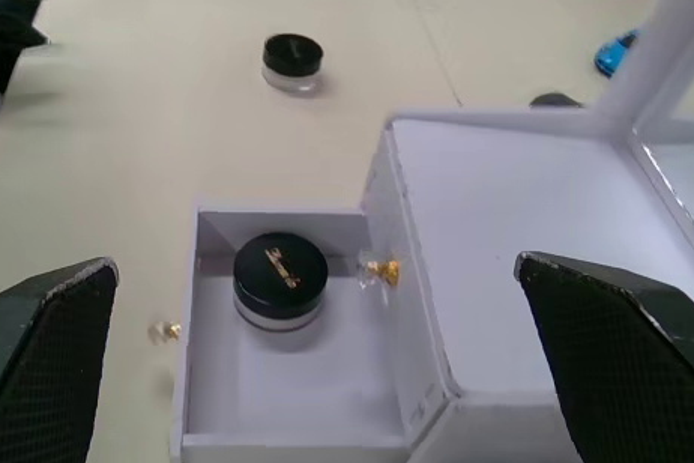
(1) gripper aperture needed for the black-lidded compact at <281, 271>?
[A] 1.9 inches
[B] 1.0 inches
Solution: A
